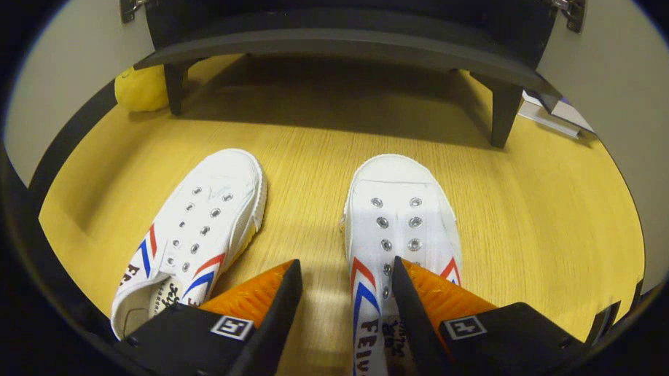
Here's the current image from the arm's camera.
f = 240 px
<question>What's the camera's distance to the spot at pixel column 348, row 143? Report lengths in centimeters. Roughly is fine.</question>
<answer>~24 centimeters</answer>
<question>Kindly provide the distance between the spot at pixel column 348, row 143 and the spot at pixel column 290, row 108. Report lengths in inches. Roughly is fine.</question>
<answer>~4 inches</answer>
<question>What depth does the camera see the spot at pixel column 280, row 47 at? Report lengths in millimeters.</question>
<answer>~161 millimeters</answer>
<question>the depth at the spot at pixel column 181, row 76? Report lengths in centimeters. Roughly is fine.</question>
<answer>~22 centimeters</answer>
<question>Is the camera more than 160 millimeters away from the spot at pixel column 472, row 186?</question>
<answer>Yes</answer>
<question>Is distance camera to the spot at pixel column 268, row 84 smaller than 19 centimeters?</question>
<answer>No</answer>
